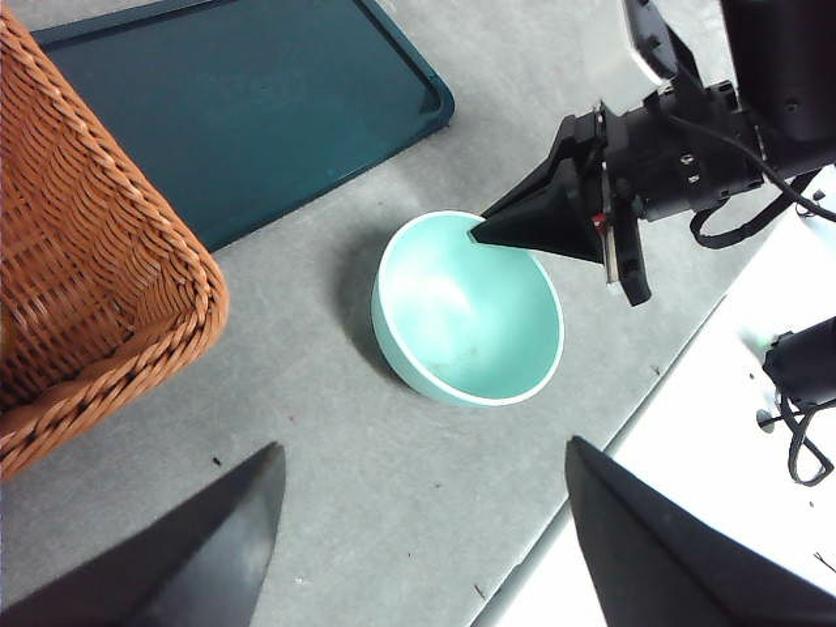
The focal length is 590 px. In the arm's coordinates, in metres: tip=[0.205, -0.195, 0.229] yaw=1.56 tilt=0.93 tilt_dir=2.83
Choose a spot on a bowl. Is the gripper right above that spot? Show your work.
Bowl: pixel (468, 307)
Going straight down, the gripper lands at: (278, 569)
Offset right in the picture ≈ 0.102 m
Offset up in the picture ≈ 0.161 m
Picture right, in the arm's axes = (cos(yaw), sin(yaw)) = (cos(1.56), sin(1.56)) = (0.011, 1.000)
Picture up, in the arm's axes = (-sin(yaw), cos(yaw)) = (-1.000, 0.011)
Move = offset right · picture right + offset up · picture up = 0.102 · (0.011, 1.000) + 0.161 · (-1.000, 0.011) = (-0.160, 0.104) m
New position = tip + move = (0.205, -0.195) + (-0.160, 0.104) = (0.045, -0.091) m
Length of the move = √((-0.160)² + 0.104²) = 0.191 m
Lined up (within 0.02 m)? 0.191 ≥ 0.02, so no
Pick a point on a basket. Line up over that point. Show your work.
Basket: pixel (79, 260)
Going straight down, the gripper lands at: (278, 569)
Offset right in the picture ≈ -0.118 m
Offset up in the picture ≈ 0.137 m
Picture right, in the arm's axes = (cos(yaw), sin(yaw)) = (cos(1.56), sin(1.56)) = (0.011, 1.000)
Picture up, in the arm's axes = (-sin(yaw), cos(yaw)) = (-1.000, 0.011)
Move = offset right · picture right + offset up · picture up = -0.118 · (0.011, 1.000) + 0.137 · (-1.000, 0.011) = (-0.138, -0.116) m
New position = tip + move = (0.205, -0.195) + (-0.138, -0.116) = (0.067, -0.311) m
Length of the move = √((-0.138)² + (-0.116)²) = 0.180 m
Lined up before moving (within 0.02 m)? 0.180 ≥ 0.02, so no
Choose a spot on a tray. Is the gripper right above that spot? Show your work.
Tray: pixel (235, 106)
Going straight down, the gripper lands at: (278, 569)
Offset right in the picture ≈ -0.062 m
Offset up in the picture ≈ 0.270 m
Picture right, in the arm's axes = (cos(yaw), sin(yaw)) = (cos(1.56), sin(1.56)) = (0.011, 1.000)
Picture up, in the arm's axes = (-sin(yaw), cos(yaw)) = (-1.000, 0.011)
Move = offset right · picture right + offset up · picture up = -0.062 · (0.011, 1.000) + 0.270 · (-1.000, 0.011) = (-0.271, -0.059) m
New position = tip + move = (0.205, -0.195) + (-0.271, -0.059) = (-0.066, -0.254) m
Length of the move = √((-0.271)² + (-0.059)²) = 0.277 m
Lined up (within 0.02 m)? 0.277 ≥ 0.02, so no
